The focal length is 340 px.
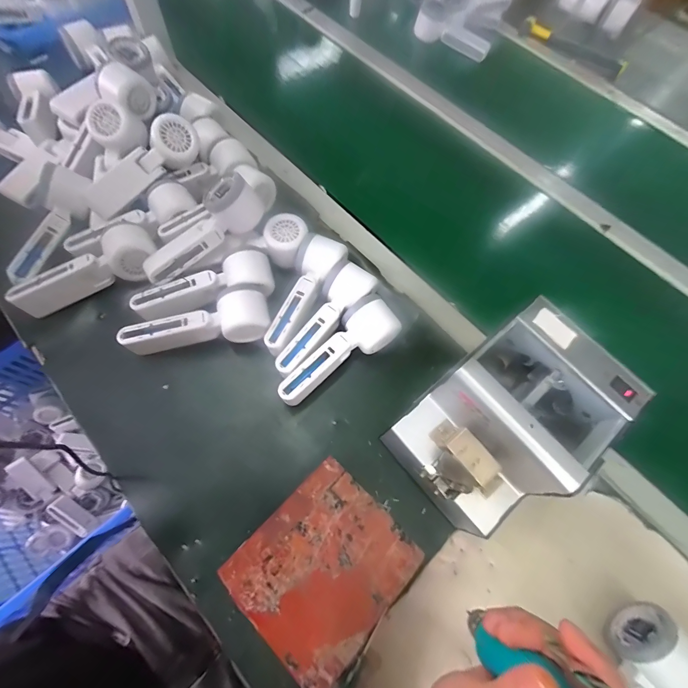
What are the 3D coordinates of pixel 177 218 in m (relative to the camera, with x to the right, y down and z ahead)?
(-0.213, -0.161, 0.436)

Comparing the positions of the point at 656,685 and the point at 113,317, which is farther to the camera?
the point at 113,317

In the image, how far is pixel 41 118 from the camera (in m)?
0.429

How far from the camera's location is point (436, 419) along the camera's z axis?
1.079 feet

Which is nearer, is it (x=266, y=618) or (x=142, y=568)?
(x=266, y=618)

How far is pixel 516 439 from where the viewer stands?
0.270m

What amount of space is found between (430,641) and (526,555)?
0.130 m

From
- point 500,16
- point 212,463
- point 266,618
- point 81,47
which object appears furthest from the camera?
point 500,16

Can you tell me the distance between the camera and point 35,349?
1.328 ft

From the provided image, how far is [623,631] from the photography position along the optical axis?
0.322m

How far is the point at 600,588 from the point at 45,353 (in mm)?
664

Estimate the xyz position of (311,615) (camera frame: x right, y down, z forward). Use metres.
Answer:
(-0.028, 0.236, 0.296)

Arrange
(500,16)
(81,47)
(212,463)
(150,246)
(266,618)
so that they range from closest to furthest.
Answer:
(266,618)
(212,463)
(150,246)
(81,47)
(500,16)

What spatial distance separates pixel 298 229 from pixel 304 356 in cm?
16.8

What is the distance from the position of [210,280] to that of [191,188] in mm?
163

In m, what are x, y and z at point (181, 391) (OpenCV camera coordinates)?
(-0.191, 0.056, 0.402)

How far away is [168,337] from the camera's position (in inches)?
15.23

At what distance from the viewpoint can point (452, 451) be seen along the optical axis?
299 mm

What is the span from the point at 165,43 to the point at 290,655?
85.9cm

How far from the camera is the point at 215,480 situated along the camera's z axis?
1.212ft

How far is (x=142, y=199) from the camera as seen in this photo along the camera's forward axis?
449mm

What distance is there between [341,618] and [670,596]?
34.0cm

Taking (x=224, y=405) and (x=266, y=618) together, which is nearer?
(x=266, y=618)
